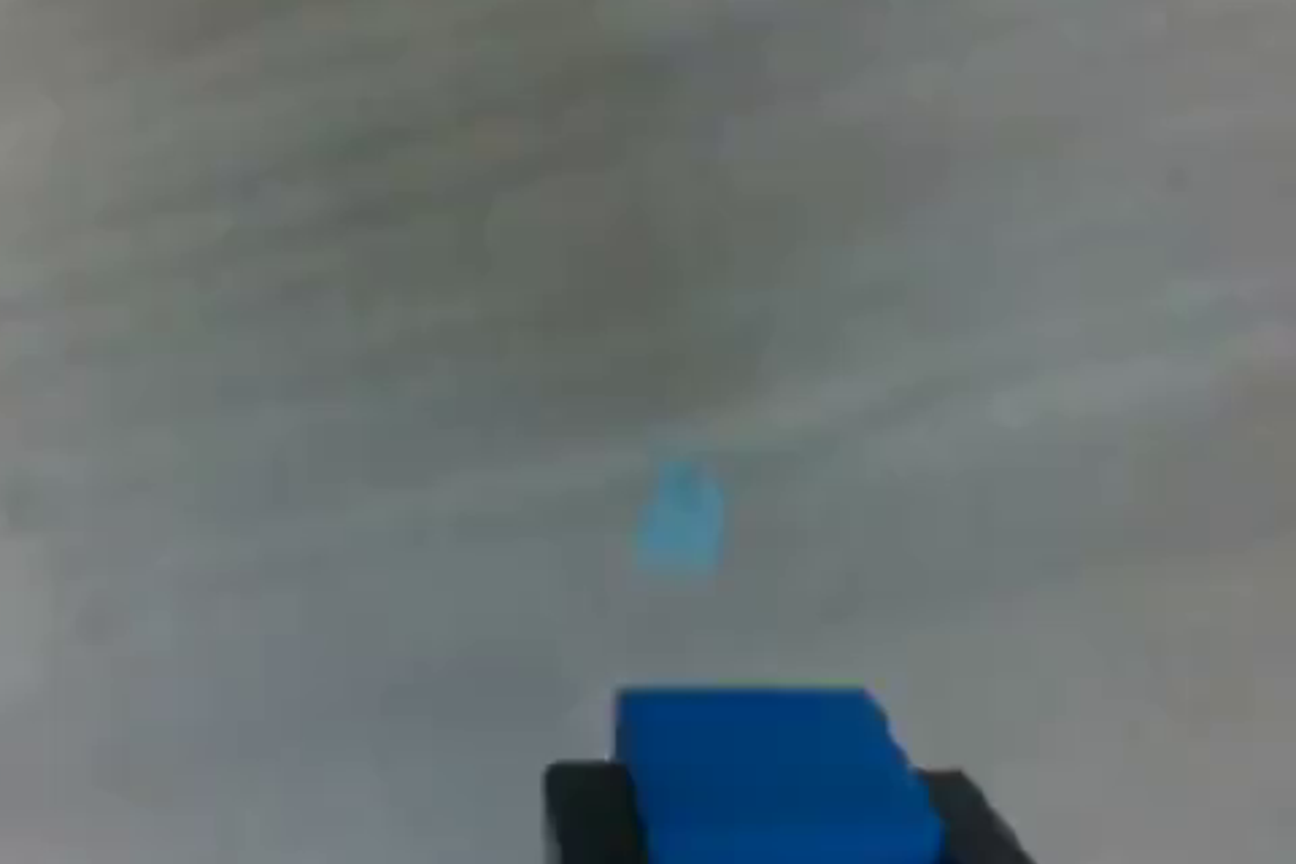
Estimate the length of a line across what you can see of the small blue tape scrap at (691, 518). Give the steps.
Actual span ≈ 1.1 cm
Endpoints: (642, 515), (723, 521)
Span in pixels = √((723 - 642)² + (521 - 515)²) = 81 px
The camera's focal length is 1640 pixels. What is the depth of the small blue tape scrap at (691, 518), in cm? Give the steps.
Distance from the camera = focal length · actual span / span in pixels = 1640 · 1.1 / 81 = 22.3 cm
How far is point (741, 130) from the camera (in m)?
0.199
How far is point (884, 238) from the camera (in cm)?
20.4
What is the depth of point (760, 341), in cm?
20.9
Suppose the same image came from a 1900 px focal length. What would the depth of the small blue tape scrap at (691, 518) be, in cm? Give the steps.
Distance from the camera = focal length · actual span / span in pixels = 1900 · 1.1 / 81 = 25.8 cm
